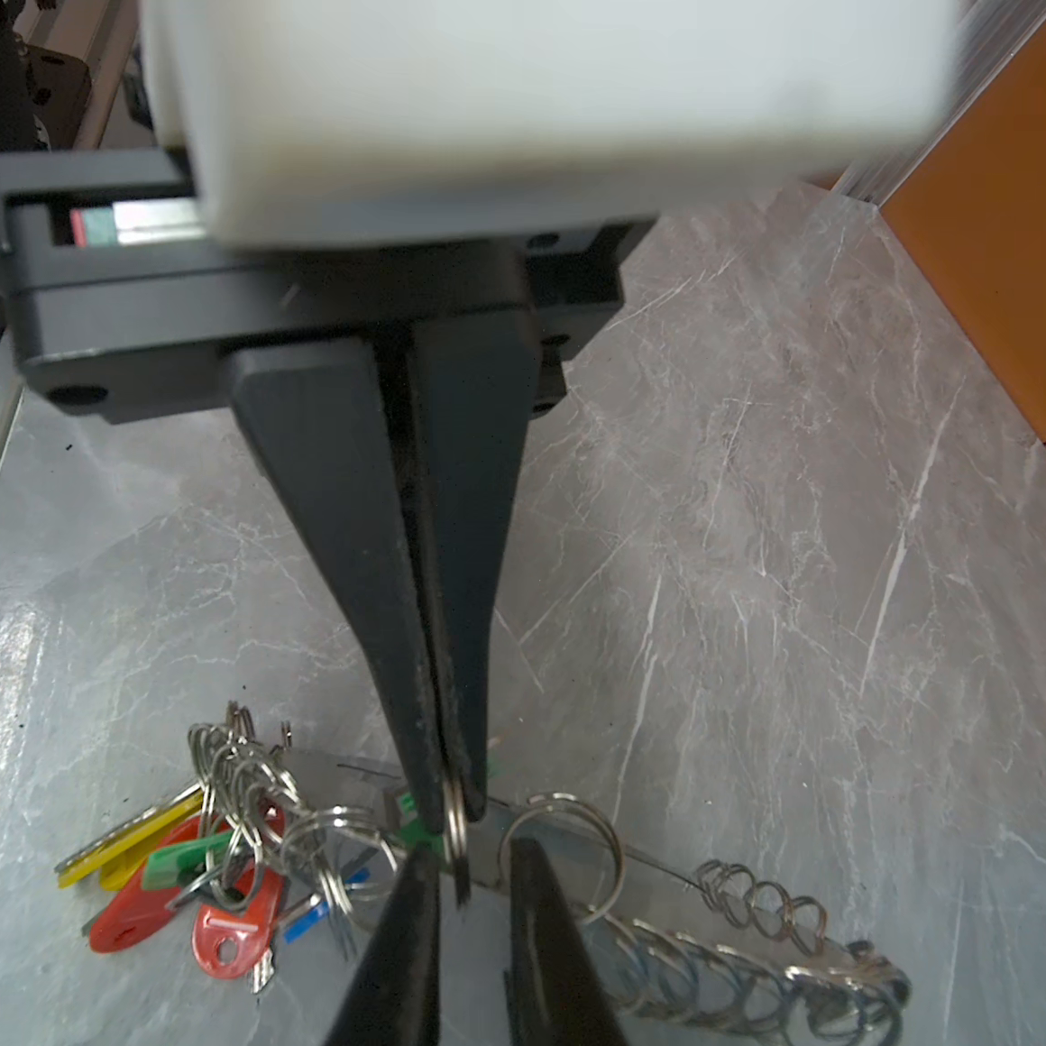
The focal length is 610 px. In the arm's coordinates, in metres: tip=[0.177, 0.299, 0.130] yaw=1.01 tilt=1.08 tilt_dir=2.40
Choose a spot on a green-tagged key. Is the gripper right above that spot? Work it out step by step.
Green-tagged key: pixel (179, 862)
Spot straight below the gripper: (345, 913)
Offset right in the picture: about -0.049 m
Offset up in the picture: about 0.009 m
Picture right, in the arm's axes = (cos(yaw), sin(yaw)) = (cos(1.01), sin(1.01)) = (0.532, 0.847)
Picture up, in the arm's axes = (-sin(yaw), cos(yaw)) = (-0.847, 0.532)
Move = offset right * picture right + offset up * picture up = -0.049 * (0.532, 0.847) + 0.009 * (-0.847, 0.532) = (-0.034, -0.037) m
New position = tip + move = (0.177, 0.299) + (-0.034, -0.037) = (0.143, 0.262) m
Distance to move = sqrt((-0.034)^2 + (-0.037)^2) = 0.050 m
Lined up (within 0.02 m)? 0.050 >= 0.02, so no
